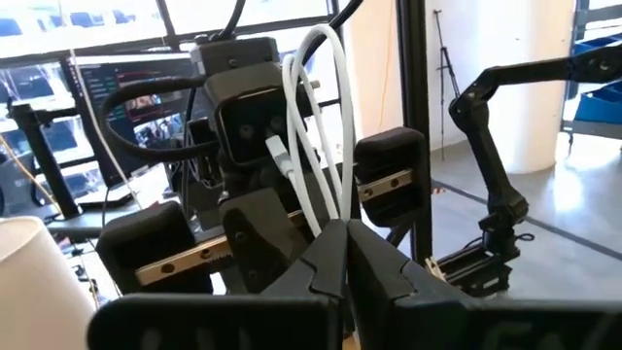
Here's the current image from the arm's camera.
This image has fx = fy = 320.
**Question:** Quick one: depth of point column 272, row 162 in millimeters? Digits only.
**Answer:** 190

**Question:** What's the z-distance of point column 414, row 121 from the camera in millimeters? Digits only.
**Answer:** 534

**Question:** For the log: distance between point column 354, row 58 and point column 272, row 162 in millimeters? Digits only.
**Answer:** 3473

**Question:** So how far away from us is point column 546, row 231 in this picture in millimeters? Digits only.
**Answer:** 2179

**Question:** Distance to point column 459, row 112 exceeds distance to point column 391, row 139 by how much in millimeters? Digits only.
**Answer:** 474

**Question:** Would you say point column 158, row 283 or point column 354, row 58 is farther from the camera?
**Answer:** point column 354, row 58

